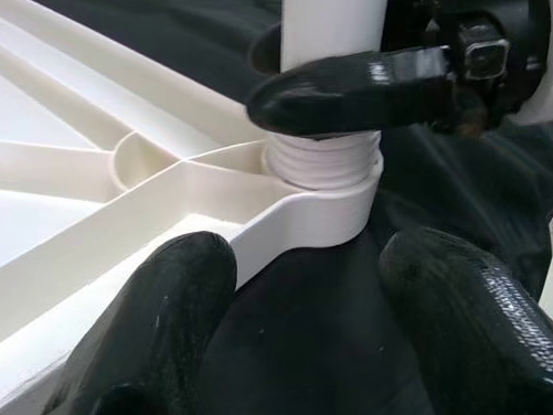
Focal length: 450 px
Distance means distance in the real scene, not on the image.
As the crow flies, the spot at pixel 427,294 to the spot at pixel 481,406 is 0.8 inches.
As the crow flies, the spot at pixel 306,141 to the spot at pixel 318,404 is 3.4 inches.
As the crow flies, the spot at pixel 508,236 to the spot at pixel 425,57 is 4.9 inches.
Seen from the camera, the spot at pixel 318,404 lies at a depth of 5.6 inches.
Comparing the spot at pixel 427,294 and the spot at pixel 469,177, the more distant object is the spot at pixel 469,177.
